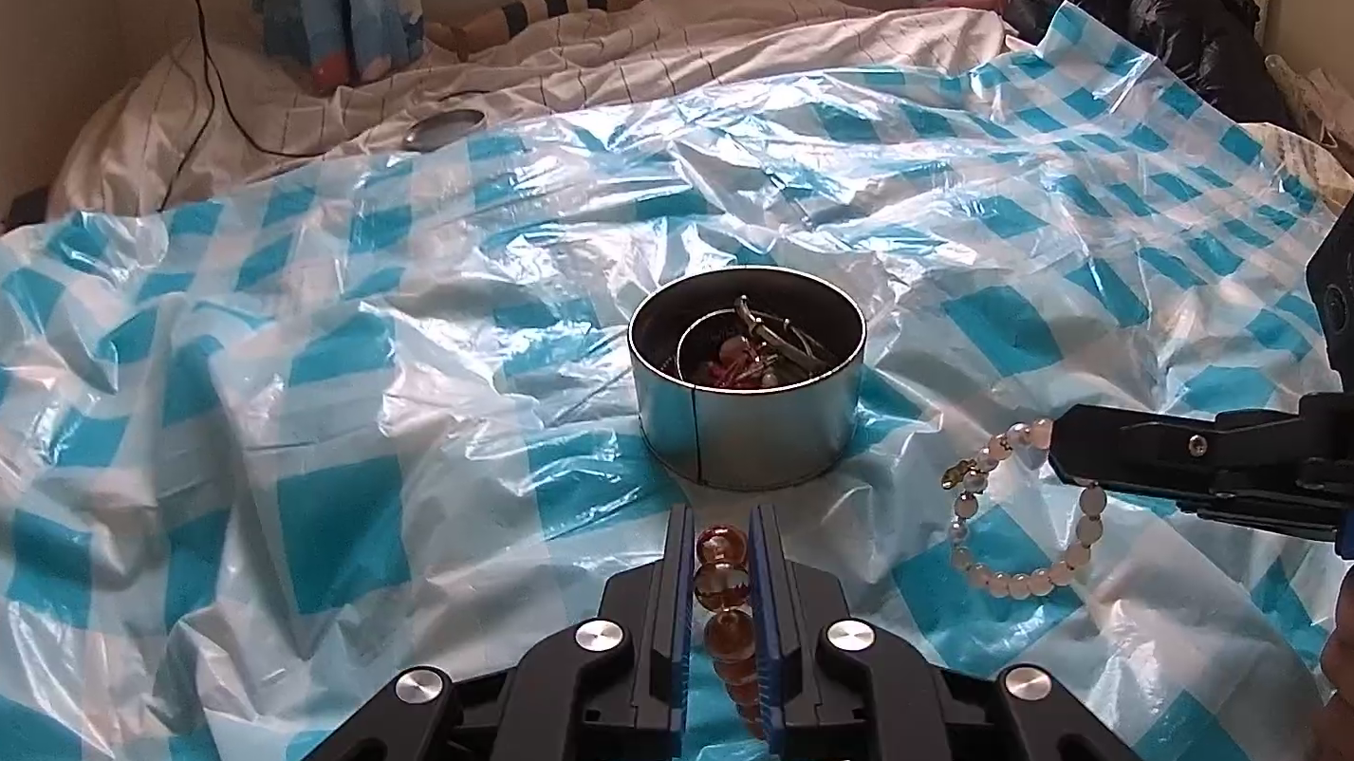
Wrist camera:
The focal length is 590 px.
Operator: Ignore everything else; how wide is the round metal tin? Reply in plain English.
Robot: For the round metal tin, the width is 0.088 metres.
Operator: Estimate the distance between the camera and the round metal tin. Reply in plain English.
Robot: Along the camera's viewing axis, the round metal tin is 0.209 metres out.
Operator: What is the distance between the blue-checked plastic sheet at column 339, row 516 and the round metal tin at column 747, row 412, measured point to point? Reply in plain English.
Robot: From the blue-checked plastic sheet to the round metal tin it is 0.165 metres.
Operator: What distance is the blue-checked plastic sheet from the camera at? Reply in plain English.
Robot: The distance between the camera and the blue-checked plastic sheet comes out to 0.191 metres.
